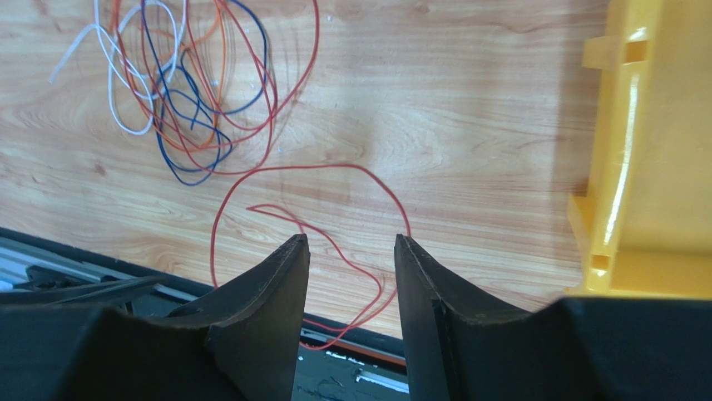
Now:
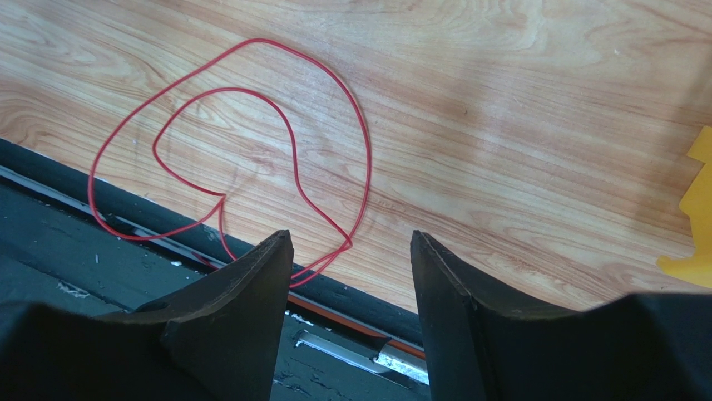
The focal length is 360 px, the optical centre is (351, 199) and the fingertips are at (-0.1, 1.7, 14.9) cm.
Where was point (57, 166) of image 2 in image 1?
[186, 281]
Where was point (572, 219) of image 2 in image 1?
[512, 265]
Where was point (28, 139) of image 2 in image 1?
[169, 268]
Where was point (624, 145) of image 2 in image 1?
[526, 211]
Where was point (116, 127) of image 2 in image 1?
[211, 251]
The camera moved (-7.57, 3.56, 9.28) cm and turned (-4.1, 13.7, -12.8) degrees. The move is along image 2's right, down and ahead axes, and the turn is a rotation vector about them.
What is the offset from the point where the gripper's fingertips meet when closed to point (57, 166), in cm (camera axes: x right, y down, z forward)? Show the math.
Same point in image 1: (186, 281)
Lens distortion: small
Without the rotation = (186, 281) rotated by (4.1, -13.7, 12.8) degrees = (55, 211)
Disparity in y = 211 − 166 = 45 px
Pixels from centre = 211 − 199 = 12 px
Depth = (focal length × move down − pixels from centre × move ahead) / disparity = (360 × 3.56 − 12 × 9.28) / 45 = (1281.6 − 111.36) / 45 = 1170.24 / 45 = 26.0 cm
Right of the camera ≈ -21.6 cm
Down from the camera ≈ -2.4 cm
From the fingertips = (right, down, depth) − fingertips = (-21.6, -2.4, 26.0) − (-0.1, 1.7, 14.9) = (-21.5, -4.1, 11.1) cm
Would closing now pinch that exact spot? no
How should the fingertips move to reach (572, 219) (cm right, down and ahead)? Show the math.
Same point in image 1: (512, 265)
Lens distortion: small
Without the rotation = (512, 265) rotated by (4.1, -13.7, 12.8) degrees = (402, 257)
Disparity in x = 402 − 572 = -170 px
Pixels from centre = 402 − 351 = 51 px
Depth = (focal length × move right − pixels from centre × move ahead) / disparity = (360 × (-7.57) − 51 × 9.28) / (-170) = (-2725.2 − 473.28) / (-170) = -3198.48 / (-170) = 18.8 cm
Right of the camera ≈ 11.7 cm
Down from the camera ≈ 1.1 cm
From the fingertips = (right, down, depth) − fingertips = (11.7, 1.1, 18.8) − (-0.1, 1.7, 14.9) = (11.8, -0.6, 3.9) cm
Would closing now pinch that exact spot? no
